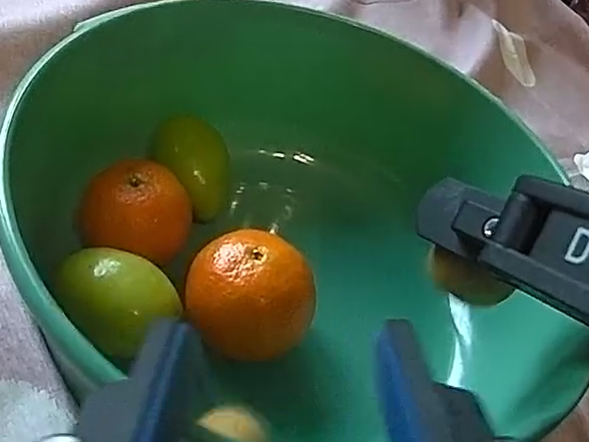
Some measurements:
1. How wide is the orange near column 251, row 289 from the gripper's point of view?
4.3 cm.
2. Which sits in front relative to the camera, the small fruit near column 185, row 144 or the orange near column 251, row 289?
The orange.
3. The small fruit near column 185, row 144 to the green bowl near column 341, row 121, how far?
7.3 cm.
